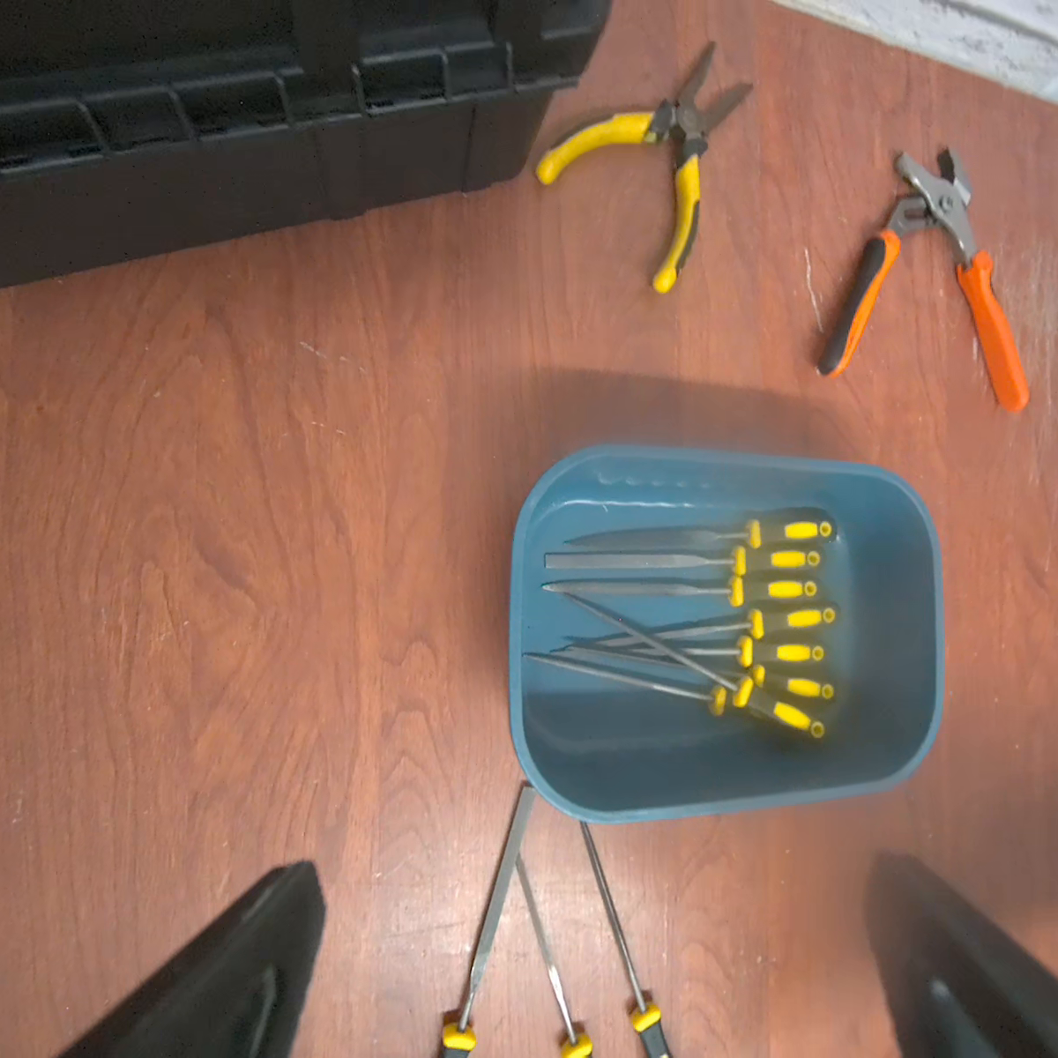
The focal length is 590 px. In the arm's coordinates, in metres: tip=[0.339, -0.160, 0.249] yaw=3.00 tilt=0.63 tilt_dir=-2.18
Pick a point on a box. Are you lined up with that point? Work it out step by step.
Box: pixel (887, 642)
Going straight down, the gripper lands at: (463, 682)
Offset right in the image ≈ 0.249 m
Offset up in the image ≈ 0.014 m
Image right, in the arm's axes = (cos(yaw), sin(yaw)) = (cos(3.00), sin(3.00)) = (-0.990, 0.141)
Image up, in the arm's axes = (-sin(yaw), cos(yaw)) = (-0.141, -0.990)
Move = offset right × image right + offset up × image up = 0.249 × (-0.990, 0.141) + 0.014 × (-0.141, -0.990) = (-0.248, 0.021) m
Target = tip + move = (0.339, -0.160) + (-0.248, 0.021) = (0.091, -0.139) m
Distance to move = √((-0.248)² + 0.021²) = 0.249 m
Lined up (within 0.02 m)? 0.249 ≥ 0.02, so no
